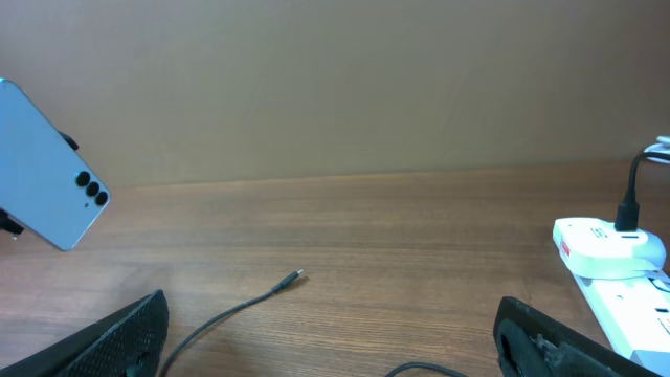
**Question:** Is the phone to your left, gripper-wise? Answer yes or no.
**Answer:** Yes

